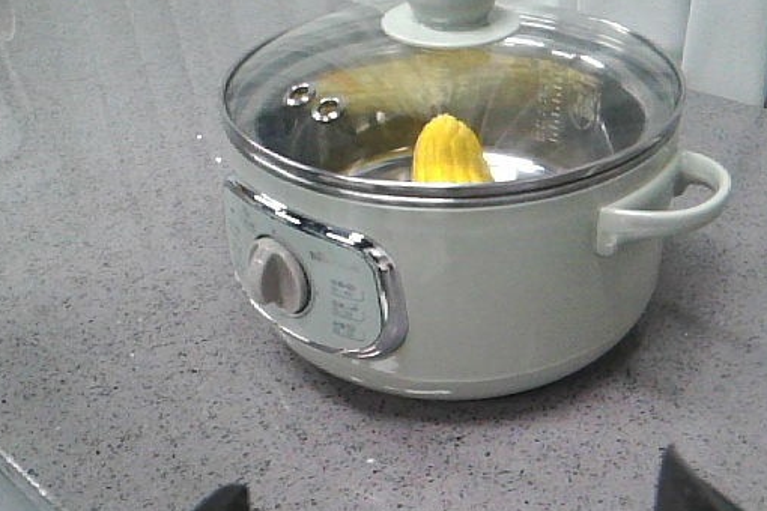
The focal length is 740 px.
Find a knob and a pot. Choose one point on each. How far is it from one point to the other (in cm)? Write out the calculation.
Knob: pixel (274, 278), depth ≈ 35.0 cm
Pot: pixel (435, 290), depth ≈ 33.0 cm
Offset in the image plane ≈ 7.6 cm
Depth offset = 35.0 - 33.0 = 2.0 cm
Distance = sqrt(offset in the image plane^2 + depth offset^2) = sqrt(7.6^2 + 2.0^2) = 7.9 cm
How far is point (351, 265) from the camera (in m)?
0.325
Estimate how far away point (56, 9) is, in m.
0.966
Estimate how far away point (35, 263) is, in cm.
52.3
